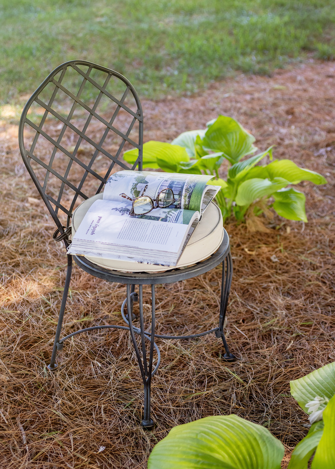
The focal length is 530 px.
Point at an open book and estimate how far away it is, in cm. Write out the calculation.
Position in the image: (147, 227)
Endpoints: (69, 246), (219, 187)
Apparent span = sqrt((219 - 69)^2 + (246 - 187)^2) = 161 px
True span ≈ 40.2 cm
Depth = focal length * true span / apparent span = 530 * 40.2 / 161 = 132.3 cm
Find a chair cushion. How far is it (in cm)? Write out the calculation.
Position in the image: (191, 252)
Endpoints: (72, 234), (222, 239)
Apparent span = sqrt((222 - 72)^2 + (239 - 234)^2) = 150 px
True span ≈ 37.1 cm
Depth = focal length * true span / apparent span = 530 * 37.1 / 150 = 131.1 cm
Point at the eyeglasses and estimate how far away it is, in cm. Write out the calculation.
Position in the image: (149, 202)
Endpoints: (132, 205), (174, 197)
Apparent span = sqrt((174 - 132)^2 + (205 - 197)^2) = 43 px
True span ≈ 10.8 cm
Depth = focal length * true span / apparent span = 530 * 10.8 / 43 = 133.1 cm
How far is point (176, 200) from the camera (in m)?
1.365
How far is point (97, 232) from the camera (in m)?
1.287
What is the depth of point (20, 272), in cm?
201.0
